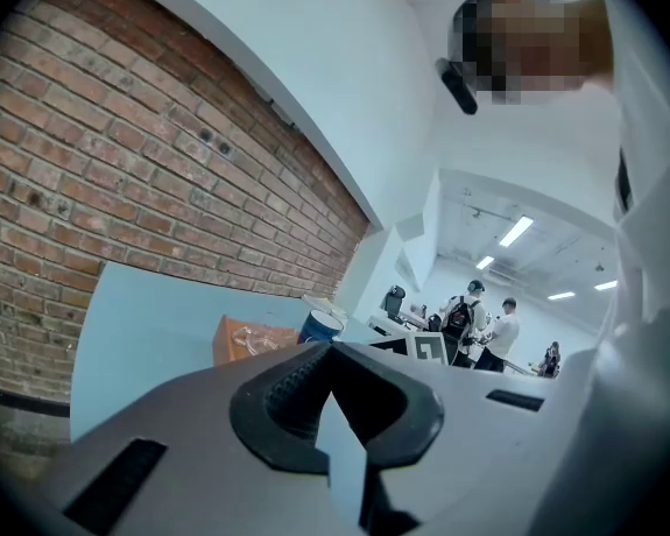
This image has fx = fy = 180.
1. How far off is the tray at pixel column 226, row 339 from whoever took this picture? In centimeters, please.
24.8cm
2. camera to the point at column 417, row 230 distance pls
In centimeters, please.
136.0cm
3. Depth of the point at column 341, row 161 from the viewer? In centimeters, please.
64.9cm
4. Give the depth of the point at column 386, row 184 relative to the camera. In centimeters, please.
100.1cm
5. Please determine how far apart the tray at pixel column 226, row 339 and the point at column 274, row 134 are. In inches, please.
25.9in
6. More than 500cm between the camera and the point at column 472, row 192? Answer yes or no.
No
